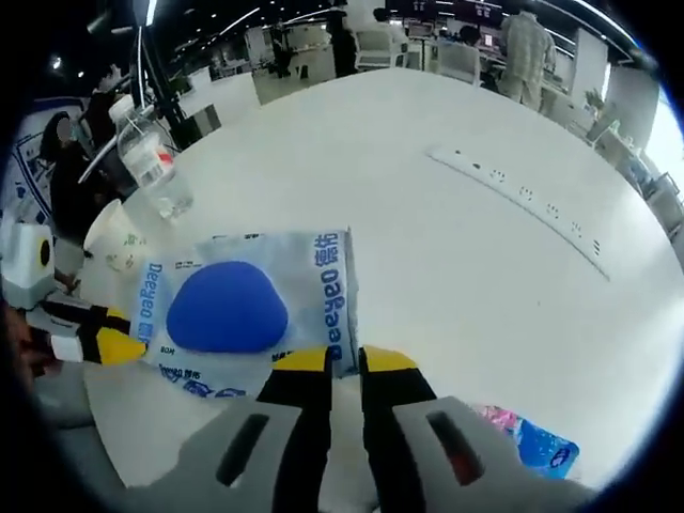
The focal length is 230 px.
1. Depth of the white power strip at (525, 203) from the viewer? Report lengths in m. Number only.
0.189
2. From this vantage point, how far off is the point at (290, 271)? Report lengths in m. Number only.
0.152
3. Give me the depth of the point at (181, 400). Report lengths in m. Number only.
0.110
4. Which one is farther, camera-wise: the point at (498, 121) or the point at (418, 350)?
point at (498, 121)
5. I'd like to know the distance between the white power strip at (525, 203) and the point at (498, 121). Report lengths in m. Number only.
0.276
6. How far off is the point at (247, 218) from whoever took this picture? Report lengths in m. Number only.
0.210
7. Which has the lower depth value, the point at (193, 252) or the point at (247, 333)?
point at (247, 333)
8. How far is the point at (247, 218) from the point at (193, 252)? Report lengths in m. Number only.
0.064
